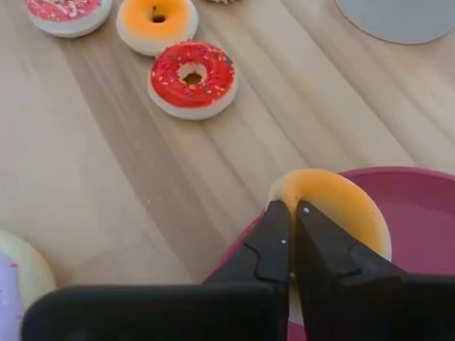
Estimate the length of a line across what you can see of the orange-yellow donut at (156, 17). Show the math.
Real size: about 4.6 cm
Edges: (120, 35), (189, 2)
Size in pixels = sqrt((189 - 120)^2 + (35 - 2)^2) = 76 px
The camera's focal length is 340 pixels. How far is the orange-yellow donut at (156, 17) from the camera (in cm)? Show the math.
Depth = focal length * real size / size in pixels = 340 * 4.6 / 76 = 20.6 cm
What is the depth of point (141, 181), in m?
0.175
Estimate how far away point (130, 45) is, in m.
0.199
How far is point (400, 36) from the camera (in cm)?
22.0
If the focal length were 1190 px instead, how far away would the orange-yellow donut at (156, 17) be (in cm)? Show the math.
Depth = focal length * real size / size in pixels = 1190 * 4.6 / 76 = 72.0 cm
